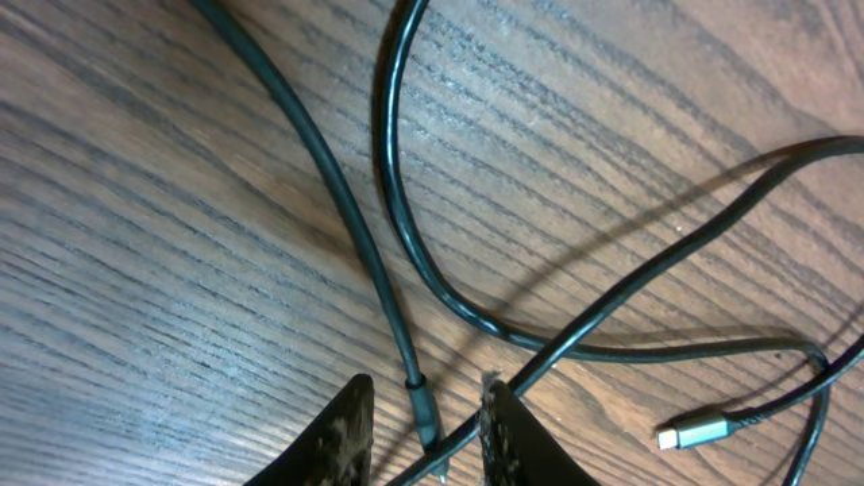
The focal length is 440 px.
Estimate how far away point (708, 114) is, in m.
0.12
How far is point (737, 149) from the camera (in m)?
0.13
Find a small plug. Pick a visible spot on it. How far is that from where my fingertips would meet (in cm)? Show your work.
Where the fingertips would meet: pixel (428, 399), depth ~ 9.5 cm
Small plug: pixel (697, 431), depth ~ 17.8 cm
Forward = object depth - fingertip depth = 17.8 - 9.5 = 8.3 cm
Right of the fingertips ~ 10.9 cm
Down from the fingertips ~ 4.3 cm
Total distance = sqrt(forward**2 + right**2 + down**2) = sqrt(8.3**2 + 10.9**2 + 4.3**2) = 14.4 cm
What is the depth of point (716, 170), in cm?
13.2
